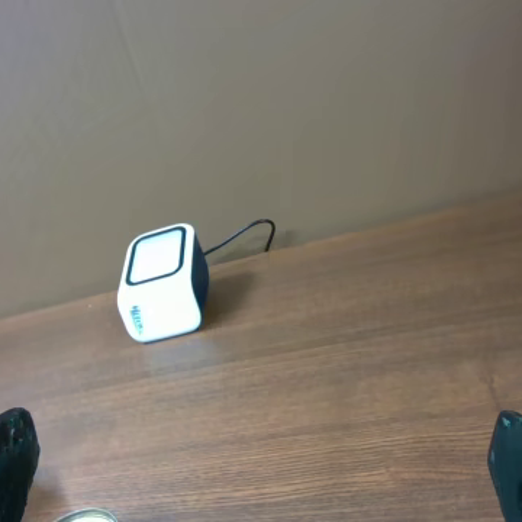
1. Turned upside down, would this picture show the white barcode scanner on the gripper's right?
yes
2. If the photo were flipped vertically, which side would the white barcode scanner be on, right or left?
left
